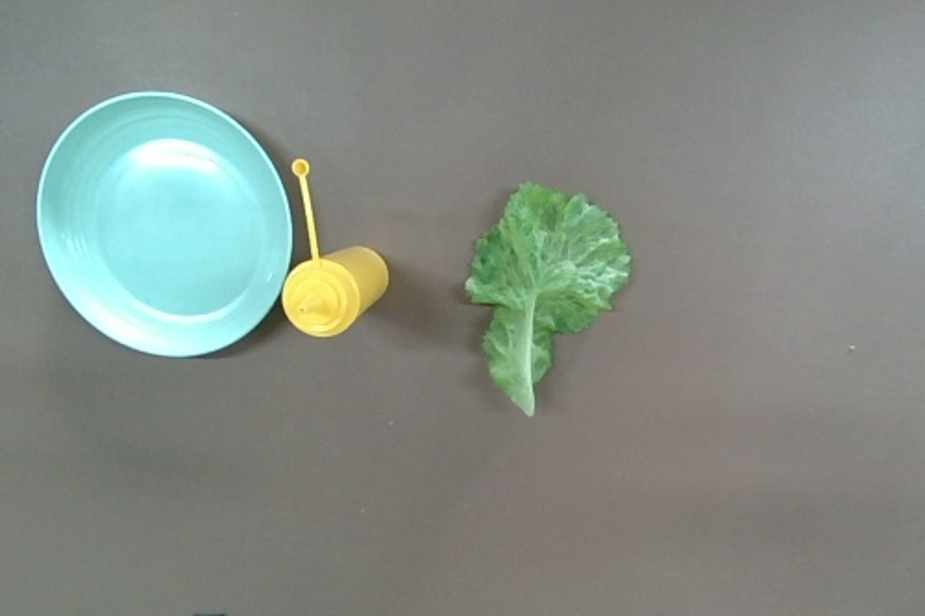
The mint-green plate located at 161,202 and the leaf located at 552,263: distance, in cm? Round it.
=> 31
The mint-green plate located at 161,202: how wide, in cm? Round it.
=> 20
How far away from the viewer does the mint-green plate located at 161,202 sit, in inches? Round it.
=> 22
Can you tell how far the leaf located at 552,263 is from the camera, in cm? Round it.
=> 55
